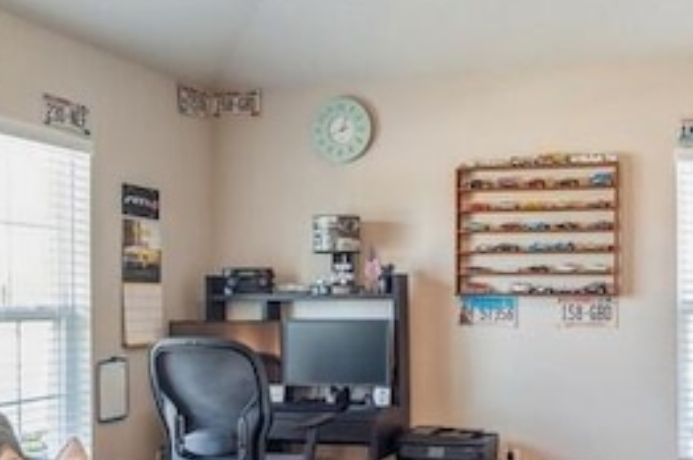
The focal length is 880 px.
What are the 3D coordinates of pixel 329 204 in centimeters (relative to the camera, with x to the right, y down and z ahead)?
(-7, -12, 455)

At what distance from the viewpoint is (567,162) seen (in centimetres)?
409

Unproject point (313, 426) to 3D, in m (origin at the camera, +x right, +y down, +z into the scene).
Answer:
(-0.13, 0.84, 3.73)

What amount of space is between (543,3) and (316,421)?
2.04 meters

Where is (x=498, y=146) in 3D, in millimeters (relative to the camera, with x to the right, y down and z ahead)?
(746, -397, 4263)

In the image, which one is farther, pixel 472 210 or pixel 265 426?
pixel 472 210

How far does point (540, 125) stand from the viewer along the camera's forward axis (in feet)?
13.8

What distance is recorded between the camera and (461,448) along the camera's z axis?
378 cm

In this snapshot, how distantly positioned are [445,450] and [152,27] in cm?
222

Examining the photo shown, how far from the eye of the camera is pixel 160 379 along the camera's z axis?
362 centimetres

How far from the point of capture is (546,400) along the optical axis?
4068 millimetres

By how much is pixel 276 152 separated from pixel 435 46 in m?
1.04

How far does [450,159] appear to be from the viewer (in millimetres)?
4336

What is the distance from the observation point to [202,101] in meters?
4.80

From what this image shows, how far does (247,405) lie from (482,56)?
77.5 inches

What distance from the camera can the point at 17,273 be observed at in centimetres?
359

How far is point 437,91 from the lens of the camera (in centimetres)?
439

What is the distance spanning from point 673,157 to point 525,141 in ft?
2.28

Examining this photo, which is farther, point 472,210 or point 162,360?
point 472,210

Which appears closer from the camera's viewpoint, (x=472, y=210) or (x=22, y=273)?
(x=22, y=273)

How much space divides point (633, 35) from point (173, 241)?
2.38m
